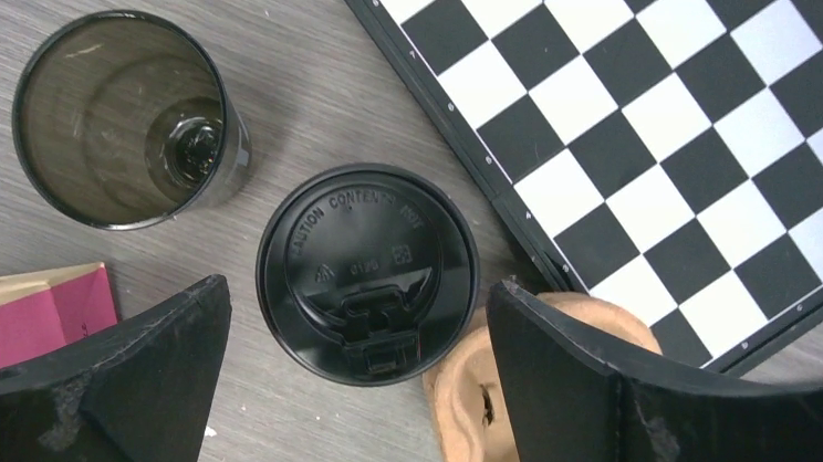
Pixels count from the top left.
What side-to-side motion aligns the claw with the chessboard at (623, 105)?
[A] right 14.3 cm [B] left 14.3 cm
Answer: A
How far must I translate sideways so my jaws align with the open-topped dark cup at (124, 116)?
[A] right 12.2 cm [B] left 12.2 cm
Answer: B
Give me the range from the camera to the chessboard at (623, 105).
[A] 61.7 cm [B] 25.9 cm [C] 40.0 cm
Answer: B
How far to go forward till I'm level with the open-topped dark cup at (124, 116)?
[A] 12.3 cm [B] 4.4 cm [C] 7.4 cm
Answer: A
